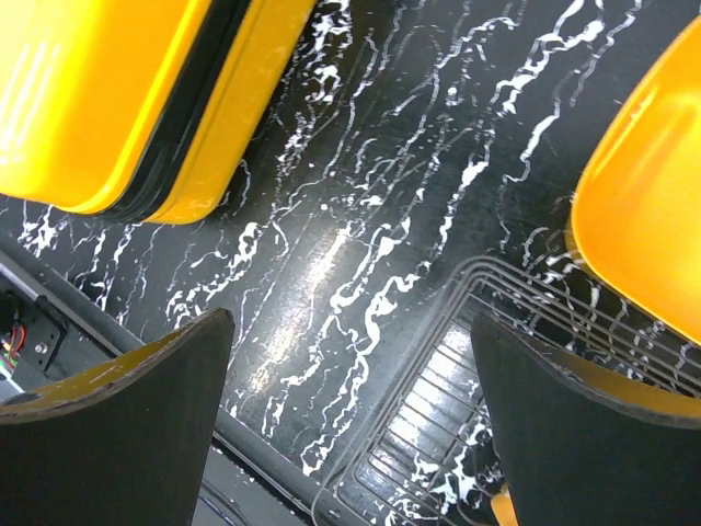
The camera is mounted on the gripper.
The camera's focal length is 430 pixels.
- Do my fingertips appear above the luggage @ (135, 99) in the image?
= no
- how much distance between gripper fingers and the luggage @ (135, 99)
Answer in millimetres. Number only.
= 280
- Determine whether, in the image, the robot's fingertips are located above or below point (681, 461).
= above
